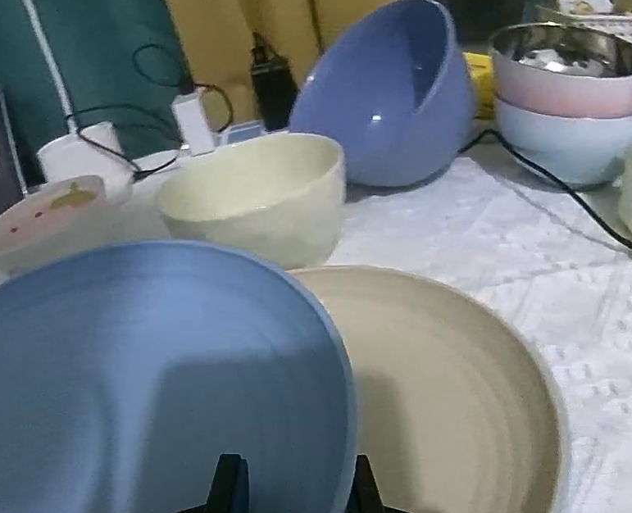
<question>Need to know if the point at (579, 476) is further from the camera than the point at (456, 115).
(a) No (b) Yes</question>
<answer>a</answer>
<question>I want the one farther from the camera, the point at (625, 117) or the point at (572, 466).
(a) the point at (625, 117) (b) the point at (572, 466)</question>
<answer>a</answer>
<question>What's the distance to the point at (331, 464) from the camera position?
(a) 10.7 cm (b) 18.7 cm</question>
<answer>a</answer>
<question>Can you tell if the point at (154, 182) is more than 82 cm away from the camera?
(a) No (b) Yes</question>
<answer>a</answer>
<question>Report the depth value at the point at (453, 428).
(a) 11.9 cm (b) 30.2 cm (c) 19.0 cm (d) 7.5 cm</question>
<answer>c</answer>
